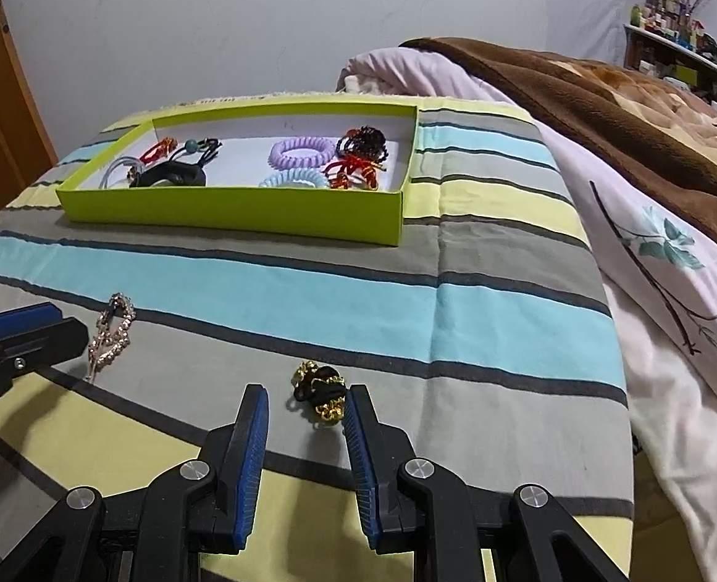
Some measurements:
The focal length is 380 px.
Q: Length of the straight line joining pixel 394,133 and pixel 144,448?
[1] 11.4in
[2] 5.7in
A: 1
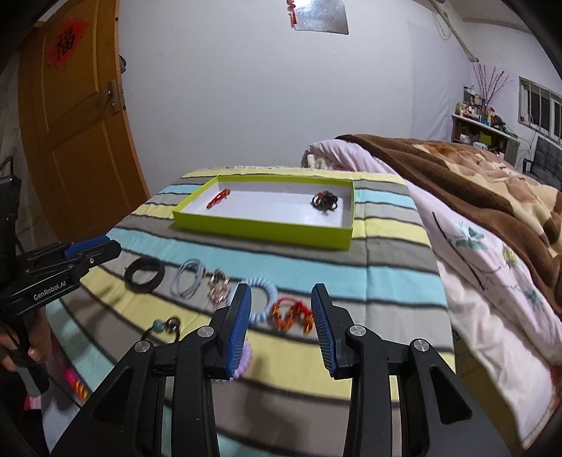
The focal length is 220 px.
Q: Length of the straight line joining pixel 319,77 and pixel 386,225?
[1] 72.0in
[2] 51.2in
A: 2
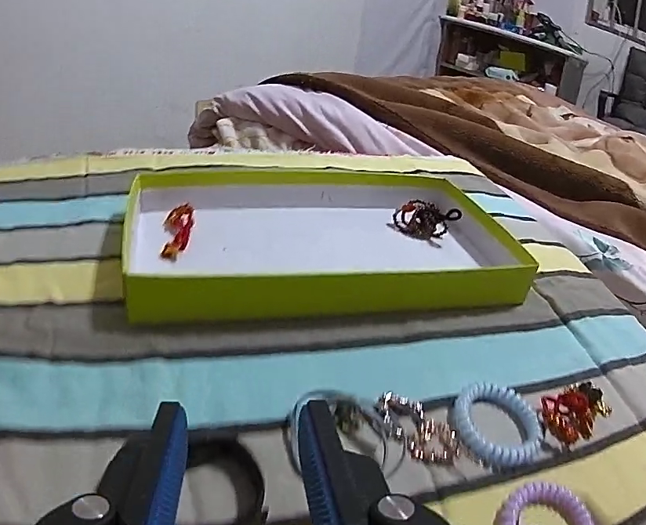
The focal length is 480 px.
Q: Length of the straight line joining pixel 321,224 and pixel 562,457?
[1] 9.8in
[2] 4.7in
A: 1
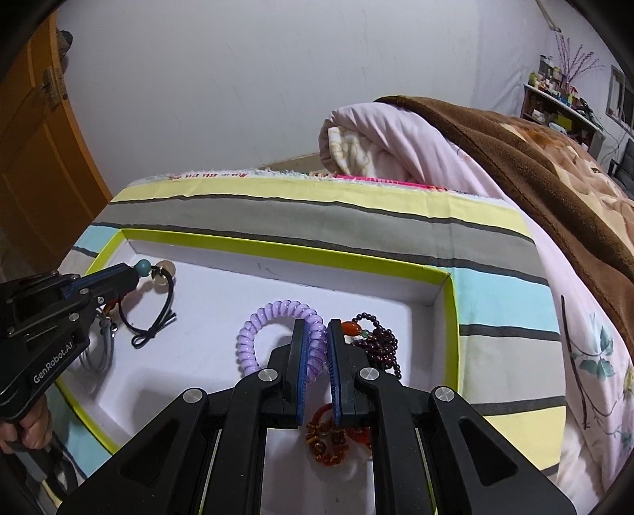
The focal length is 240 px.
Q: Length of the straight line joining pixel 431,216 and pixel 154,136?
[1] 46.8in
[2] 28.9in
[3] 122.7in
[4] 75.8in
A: 1
